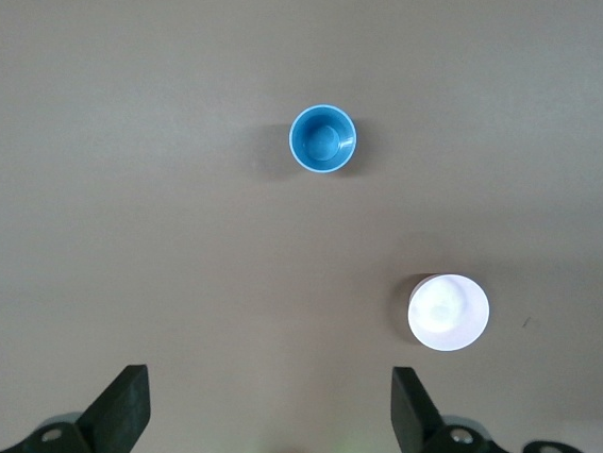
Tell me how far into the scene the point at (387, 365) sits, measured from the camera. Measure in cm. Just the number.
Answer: 66.9
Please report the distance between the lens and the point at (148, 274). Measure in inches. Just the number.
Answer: 25.9
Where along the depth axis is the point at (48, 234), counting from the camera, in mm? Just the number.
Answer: 654
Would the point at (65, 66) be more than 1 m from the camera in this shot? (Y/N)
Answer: N
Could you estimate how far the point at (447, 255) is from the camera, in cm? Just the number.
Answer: 64.0
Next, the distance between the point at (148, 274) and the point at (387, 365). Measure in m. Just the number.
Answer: 0.415
